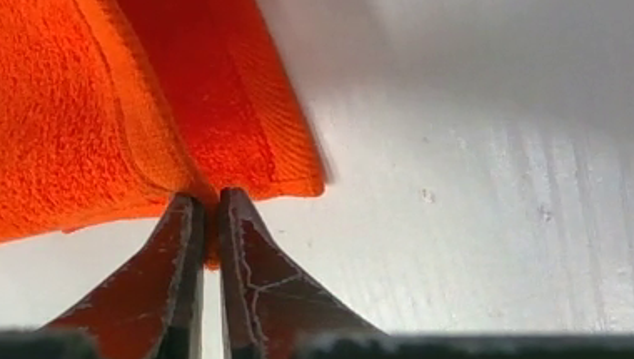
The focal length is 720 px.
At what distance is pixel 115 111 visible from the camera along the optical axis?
0.509ft

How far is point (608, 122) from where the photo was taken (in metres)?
0.132

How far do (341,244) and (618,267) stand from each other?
0.219 ft

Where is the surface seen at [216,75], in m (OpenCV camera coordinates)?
(-0.025, -0.025, 0.171)

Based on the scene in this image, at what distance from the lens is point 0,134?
200mm

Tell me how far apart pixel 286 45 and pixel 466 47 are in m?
0.044

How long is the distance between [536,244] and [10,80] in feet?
0.457

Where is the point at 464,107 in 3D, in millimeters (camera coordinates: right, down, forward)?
(29, -14, 147)

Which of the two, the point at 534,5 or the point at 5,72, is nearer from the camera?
the point at 534,5

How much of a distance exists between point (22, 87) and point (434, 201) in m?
0.111

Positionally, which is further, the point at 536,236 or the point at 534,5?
the point at 536,236

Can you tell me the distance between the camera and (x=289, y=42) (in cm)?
16.4

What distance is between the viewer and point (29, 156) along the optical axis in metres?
0.189

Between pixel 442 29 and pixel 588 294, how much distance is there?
0.061m

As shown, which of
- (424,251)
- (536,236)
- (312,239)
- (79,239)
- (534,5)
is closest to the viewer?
(534,5)

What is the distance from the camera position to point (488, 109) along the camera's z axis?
0.144 metres

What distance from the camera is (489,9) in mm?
133

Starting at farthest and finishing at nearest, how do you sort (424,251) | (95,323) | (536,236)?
1. (424,251)
2. (536,236)
3. (95,323)

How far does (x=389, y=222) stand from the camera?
176 millimetres

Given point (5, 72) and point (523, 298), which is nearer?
point (523, 298)

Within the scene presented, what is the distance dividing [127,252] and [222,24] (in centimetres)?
13.3

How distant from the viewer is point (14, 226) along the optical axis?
0.204 m

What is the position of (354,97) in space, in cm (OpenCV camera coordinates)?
(0.8, -1.8, 16.2)
